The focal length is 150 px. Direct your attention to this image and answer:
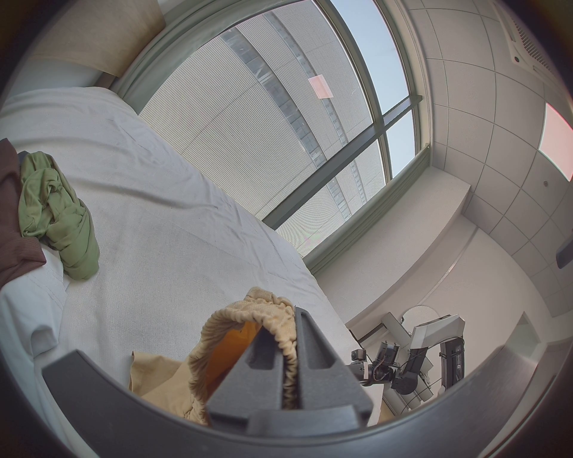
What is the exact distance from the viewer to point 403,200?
1951 mm

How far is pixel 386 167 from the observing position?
5.763ft

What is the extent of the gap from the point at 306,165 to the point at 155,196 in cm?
128.5

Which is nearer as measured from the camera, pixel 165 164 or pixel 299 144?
pixel 165 164

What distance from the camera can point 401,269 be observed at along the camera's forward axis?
1.586 m

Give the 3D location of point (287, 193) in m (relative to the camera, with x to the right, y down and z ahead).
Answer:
(0.013, -0.346, 1.491)

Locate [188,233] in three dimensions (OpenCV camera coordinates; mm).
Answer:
(-276, 11, 394)

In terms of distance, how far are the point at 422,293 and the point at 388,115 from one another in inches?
99.17

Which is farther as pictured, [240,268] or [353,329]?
[353,329]

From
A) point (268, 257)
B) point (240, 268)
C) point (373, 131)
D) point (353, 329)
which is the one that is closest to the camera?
point (240, 268)

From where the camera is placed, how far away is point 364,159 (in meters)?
1.546

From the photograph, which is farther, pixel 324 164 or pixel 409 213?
pixel 409 213

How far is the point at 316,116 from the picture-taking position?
3.717ft

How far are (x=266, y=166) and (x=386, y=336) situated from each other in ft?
8.881

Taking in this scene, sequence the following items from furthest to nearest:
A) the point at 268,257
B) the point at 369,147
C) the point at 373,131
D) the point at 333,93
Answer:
1. the point at 369,147
2. the point at 373,131
3. the point at 333,93
4. the point at 268,257

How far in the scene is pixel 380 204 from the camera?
1.828m

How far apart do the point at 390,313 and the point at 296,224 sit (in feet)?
5.732

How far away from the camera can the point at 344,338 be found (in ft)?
2.428

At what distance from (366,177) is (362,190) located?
174 mm

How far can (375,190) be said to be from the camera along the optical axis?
190.0 centimetres

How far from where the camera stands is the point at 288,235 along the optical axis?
1676 mm

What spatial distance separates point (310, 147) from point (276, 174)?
40.4cm

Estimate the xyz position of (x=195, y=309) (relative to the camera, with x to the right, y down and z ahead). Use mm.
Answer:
(-175, 153, 250)
